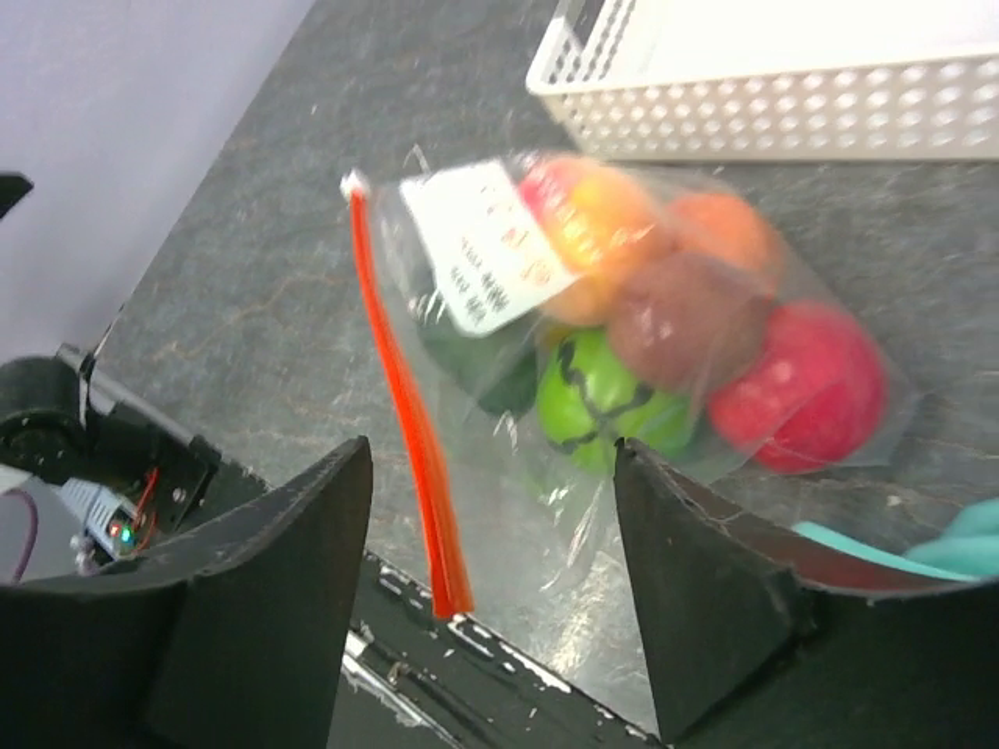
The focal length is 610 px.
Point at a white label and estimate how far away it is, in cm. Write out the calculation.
Location: (497, 269)
Endpoints: (432, 265), (529, 212)
Apparent size = √((529 − 432)² + (265 − 212)²) = 111 px
Actual size ≈ 5.0 cm
Depth = focal length × actual size ÷ apparent size = 610 × 5.0 ÷ 111 = 27.5 cm
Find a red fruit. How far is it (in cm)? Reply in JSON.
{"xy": [806, 406], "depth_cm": 24.8}
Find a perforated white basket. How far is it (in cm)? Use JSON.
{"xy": [647, 78], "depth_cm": 35.3}
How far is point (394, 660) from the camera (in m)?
0.376
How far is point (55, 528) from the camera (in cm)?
61.2
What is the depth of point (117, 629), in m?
0.050
